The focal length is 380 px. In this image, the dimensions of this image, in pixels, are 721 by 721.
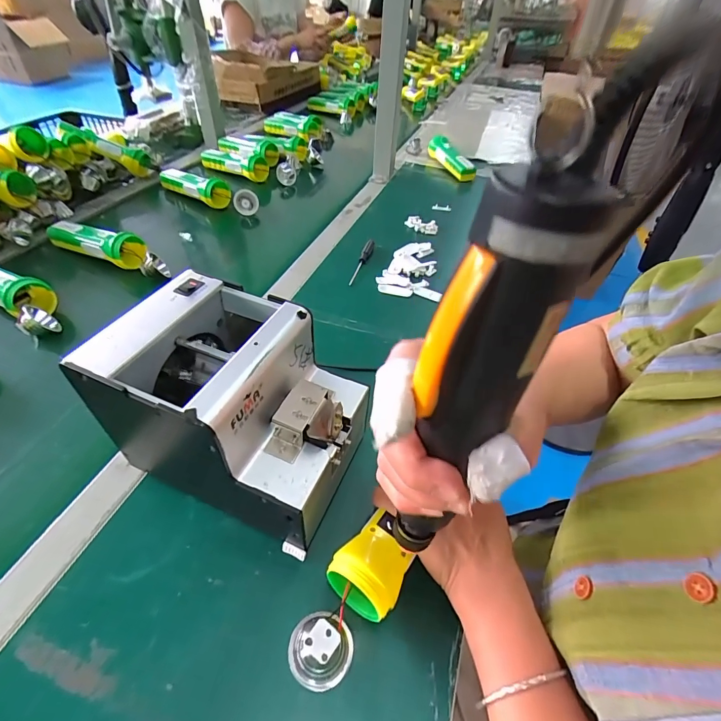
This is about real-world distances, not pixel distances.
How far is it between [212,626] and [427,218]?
68.0 centimetres

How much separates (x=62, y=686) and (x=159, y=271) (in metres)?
0.460

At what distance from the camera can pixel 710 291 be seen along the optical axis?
0.231 meters

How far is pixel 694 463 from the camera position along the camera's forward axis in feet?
0.655

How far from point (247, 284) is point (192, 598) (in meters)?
0.847

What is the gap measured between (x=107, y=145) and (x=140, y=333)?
690mm

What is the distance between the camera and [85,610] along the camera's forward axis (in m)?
0.278

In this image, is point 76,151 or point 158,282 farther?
point 76,151

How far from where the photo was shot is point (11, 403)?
1.464 ft

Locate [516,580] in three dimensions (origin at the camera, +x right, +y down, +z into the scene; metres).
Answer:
(0.105, 0.148, 0.259)

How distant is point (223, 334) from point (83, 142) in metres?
0.667

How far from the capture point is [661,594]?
0.190 metres

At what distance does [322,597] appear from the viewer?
0.961 feet

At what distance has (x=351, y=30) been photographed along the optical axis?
122.0 cm

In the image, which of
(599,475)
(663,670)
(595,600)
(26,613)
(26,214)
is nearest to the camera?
(663,670)

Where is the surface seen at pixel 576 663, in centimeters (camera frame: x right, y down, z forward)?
(11.9, 16.7, 21.2)

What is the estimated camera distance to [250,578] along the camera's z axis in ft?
0.978

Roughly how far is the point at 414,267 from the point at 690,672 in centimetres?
51.8

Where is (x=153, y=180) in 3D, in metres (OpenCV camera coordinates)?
(-0.410, -0.355, 0.761)

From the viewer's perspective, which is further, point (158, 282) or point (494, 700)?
point (158, 282)

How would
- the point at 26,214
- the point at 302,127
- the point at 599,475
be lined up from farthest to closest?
the point at 302,127, the point at 26,214, the point at 599,475

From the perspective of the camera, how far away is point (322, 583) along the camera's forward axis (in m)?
0.299

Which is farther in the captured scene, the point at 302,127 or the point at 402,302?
the point at 302,127
